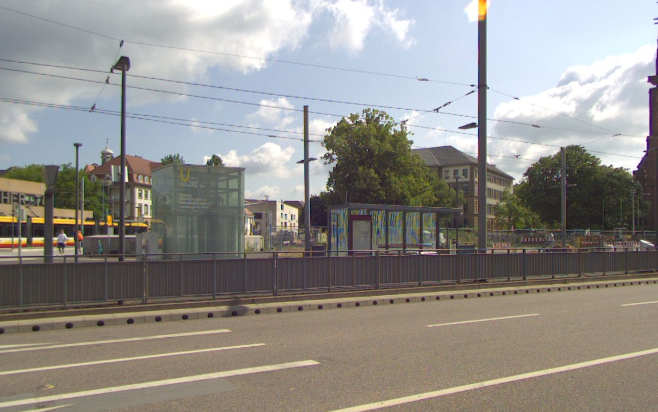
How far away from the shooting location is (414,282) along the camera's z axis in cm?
1322

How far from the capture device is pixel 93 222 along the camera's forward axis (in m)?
61.9

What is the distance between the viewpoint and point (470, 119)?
15314 mm

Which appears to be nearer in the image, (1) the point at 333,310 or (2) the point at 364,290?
(1) the point at 333,310

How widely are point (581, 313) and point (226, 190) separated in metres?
15.8

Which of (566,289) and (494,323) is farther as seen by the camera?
(566,289)

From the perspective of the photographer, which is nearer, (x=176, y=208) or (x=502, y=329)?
(x=502, y=329)

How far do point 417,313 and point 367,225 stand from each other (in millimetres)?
16083

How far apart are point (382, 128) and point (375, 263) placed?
6950 cm

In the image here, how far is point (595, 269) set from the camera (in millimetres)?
18186

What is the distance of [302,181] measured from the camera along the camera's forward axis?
2368 cm

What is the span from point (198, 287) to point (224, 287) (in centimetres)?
56

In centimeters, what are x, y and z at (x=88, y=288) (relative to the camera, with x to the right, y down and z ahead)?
(-448, 147, 900)

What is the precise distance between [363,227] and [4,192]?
49962 mm

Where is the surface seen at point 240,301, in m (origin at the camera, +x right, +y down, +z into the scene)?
(-1.87, 1.93, 10.37)

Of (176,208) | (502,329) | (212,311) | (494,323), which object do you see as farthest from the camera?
(176,208)

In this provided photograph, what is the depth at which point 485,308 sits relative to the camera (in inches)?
407

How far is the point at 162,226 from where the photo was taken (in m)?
21.1

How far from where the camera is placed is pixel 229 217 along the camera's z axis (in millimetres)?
22432

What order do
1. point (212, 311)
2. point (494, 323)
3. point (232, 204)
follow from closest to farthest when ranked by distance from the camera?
point (494, 323) → point (212, 311) → point (232, 204)

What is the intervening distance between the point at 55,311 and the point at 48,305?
0.94 ft

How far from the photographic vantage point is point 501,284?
572 inches

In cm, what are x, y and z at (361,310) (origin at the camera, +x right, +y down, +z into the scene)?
(65, 201, 996)
